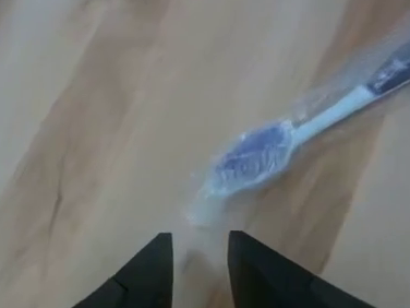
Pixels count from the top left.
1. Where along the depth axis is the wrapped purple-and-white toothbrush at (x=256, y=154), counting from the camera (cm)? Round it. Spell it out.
Thirteen centimetres
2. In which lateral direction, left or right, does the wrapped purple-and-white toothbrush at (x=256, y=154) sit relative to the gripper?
Right
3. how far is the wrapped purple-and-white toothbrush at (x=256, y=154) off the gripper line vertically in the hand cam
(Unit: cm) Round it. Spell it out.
Up: two centimetres
